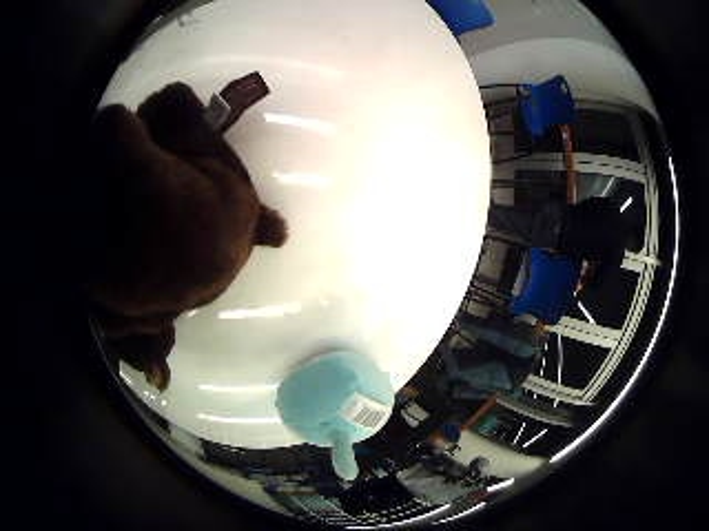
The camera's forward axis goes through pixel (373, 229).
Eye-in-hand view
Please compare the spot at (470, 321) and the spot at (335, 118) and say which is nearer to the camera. The spot at (335, 118)
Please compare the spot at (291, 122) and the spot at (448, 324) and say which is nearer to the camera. The spot at (291, 122)
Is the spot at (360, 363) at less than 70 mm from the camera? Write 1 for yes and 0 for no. 0
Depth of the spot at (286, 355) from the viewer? Around 122 mm
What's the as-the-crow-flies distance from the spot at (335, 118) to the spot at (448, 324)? Around 371 mm
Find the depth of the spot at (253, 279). Around 105 mm
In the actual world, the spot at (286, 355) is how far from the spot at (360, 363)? Around 73 mm
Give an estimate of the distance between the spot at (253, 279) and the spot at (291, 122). Around 123 mm
